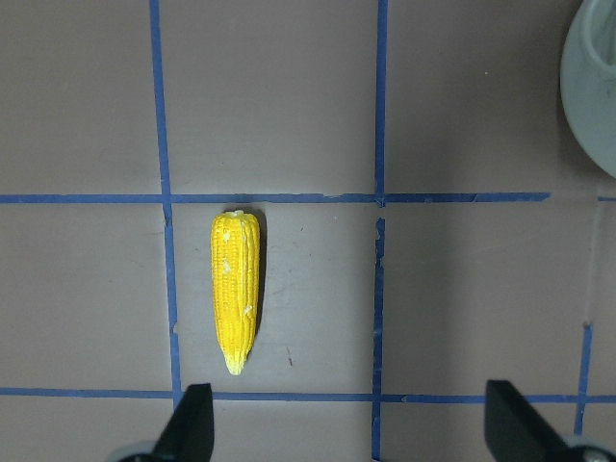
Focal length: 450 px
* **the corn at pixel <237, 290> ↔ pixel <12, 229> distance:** 11.1 inches
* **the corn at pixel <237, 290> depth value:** 18.8 inches
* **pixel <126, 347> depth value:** 21.3 inches
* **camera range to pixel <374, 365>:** 21.0 inches
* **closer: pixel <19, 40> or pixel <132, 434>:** pixel <19, 40>
